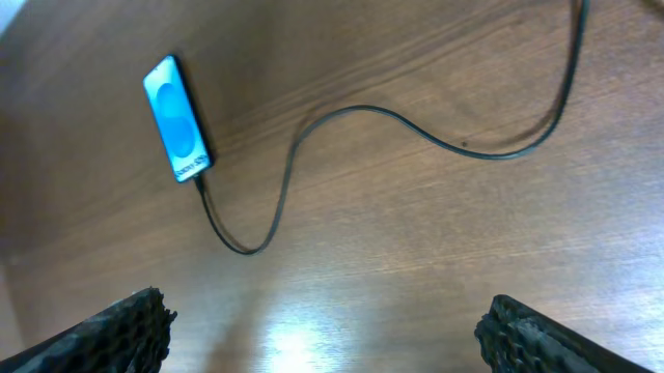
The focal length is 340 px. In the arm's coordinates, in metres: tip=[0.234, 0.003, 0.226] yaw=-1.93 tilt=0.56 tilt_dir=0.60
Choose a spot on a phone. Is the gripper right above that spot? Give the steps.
Phone: at (183, 141)
Where the gripper would land: (450, 197)
Offset right in the image: about -0.339 m
Offset up in the image: about 0.049 m
Image right, in the arm's axes = (cos(yaw), sin(yaw)) = (cos(-1.93), sin(-1.93)) = (-0.352, -0.936)
Image up, in the arm's axes = (-sin(yaw), cos(yaw)) = (0.936, -0.352)
Move = offset right * image right + offset up * image up = -0.339 * (-0.352, -0.936) + 0.049 * (0.936, -0.352) = (0.165, 0.300) m
Target = tip + move = (0.234, 0.003) + (0.165, 0.300) = (0.399, 0.303) m
Length of the move = sqrt(0.165^2 + 0.300^2) = 0.342 m
Lined up (within 0.02 m)? 0.342 >= 0.02, so no
